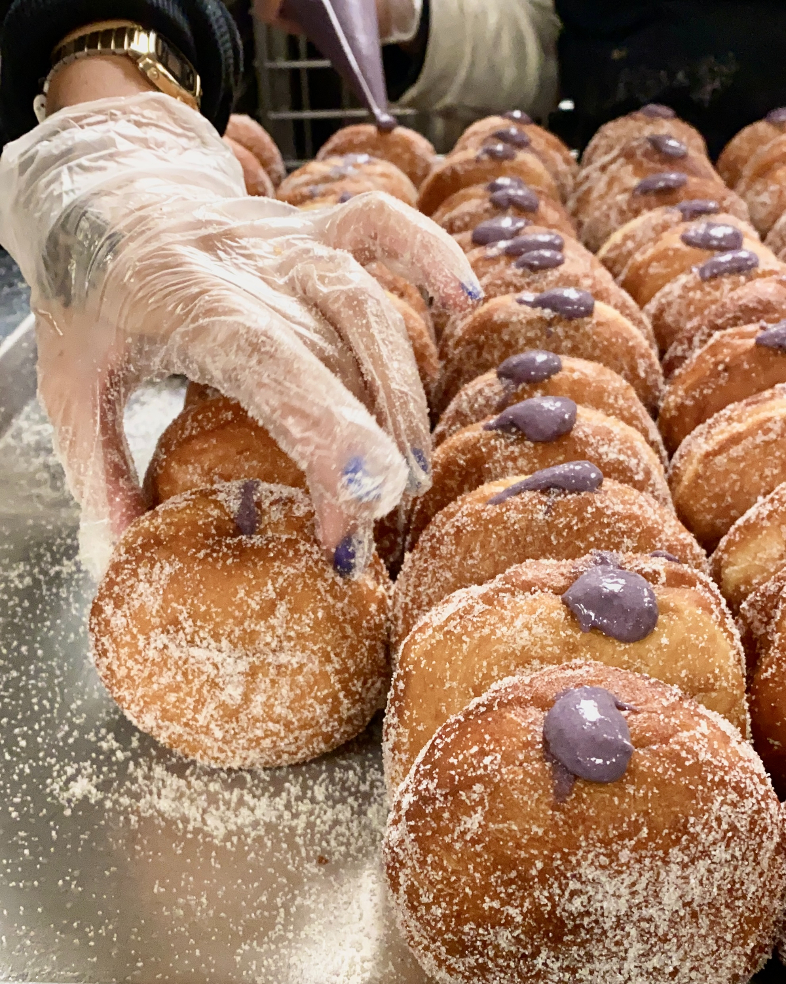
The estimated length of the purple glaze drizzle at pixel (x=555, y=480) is 1.4 inches.
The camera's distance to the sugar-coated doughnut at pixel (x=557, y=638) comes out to 15.0 inches.
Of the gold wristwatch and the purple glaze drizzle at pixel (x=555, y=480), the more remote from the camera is the gold wristwatch.
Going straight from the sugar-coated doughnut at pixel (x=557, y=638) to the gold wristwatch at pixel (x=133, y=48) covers 12.5 inches.
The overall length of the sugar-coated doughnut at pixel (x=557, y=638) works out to 3.7 inches.
